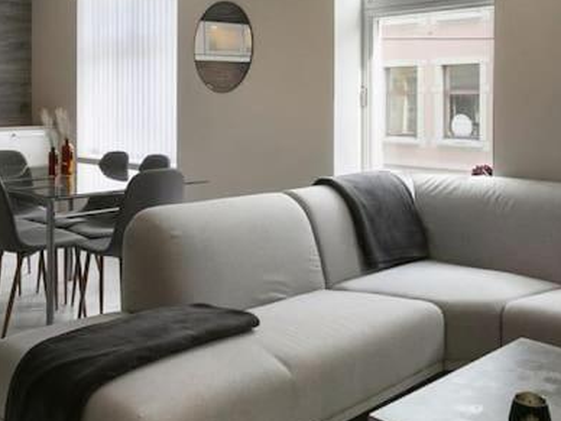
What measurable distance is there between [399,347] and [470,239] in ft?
3.51

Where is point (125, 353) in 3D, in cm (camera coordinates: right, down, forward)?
(-45, 41, 214)

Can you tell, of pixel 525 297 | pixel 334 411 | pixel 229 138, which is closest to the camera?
pixel 334 411

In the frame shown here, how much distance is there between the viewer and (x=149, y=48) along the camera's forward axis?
5.85 metres

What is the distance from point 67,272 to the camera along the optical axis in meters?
4.47

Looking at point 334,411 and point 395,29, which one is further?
point 395,29

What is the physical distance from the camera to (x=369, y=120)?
453 centimetres

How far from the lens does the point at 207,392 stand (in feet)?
6.72

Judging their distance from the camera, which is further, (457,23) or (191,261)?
(457,23)

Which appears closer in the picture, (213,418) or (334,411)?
(213,418)

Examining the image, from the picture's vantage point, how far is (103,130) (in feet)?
21.5

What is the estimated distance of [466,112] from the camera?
402 cm

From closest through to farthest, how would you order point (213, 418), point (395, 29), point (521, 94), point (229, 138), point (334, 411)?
1. point (213, 418)
2. point (334, 411)
3. point (521, 94)
4. point (395, 29)
5. point (229, 138)

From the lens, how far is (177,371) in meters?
2.12

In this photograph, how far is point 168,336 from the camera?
2280mm

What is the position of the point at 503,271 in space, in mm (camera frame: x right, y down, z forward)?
(1077, 278, 3405)

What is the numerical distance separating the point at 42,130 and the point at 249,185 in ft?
9.73

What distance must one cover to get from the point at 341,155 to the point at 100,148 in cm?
301

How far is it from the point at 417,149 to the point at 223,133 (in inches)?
60.9

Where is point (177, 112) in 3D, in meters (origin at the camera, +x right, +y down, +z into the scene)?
(-0.83, -0.81, 5.58)

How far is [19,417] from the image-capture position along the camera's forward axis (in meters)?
2.17

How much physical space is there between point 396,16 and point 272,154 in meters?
1.28

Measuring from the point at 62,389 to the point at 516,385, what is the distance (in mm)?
1271
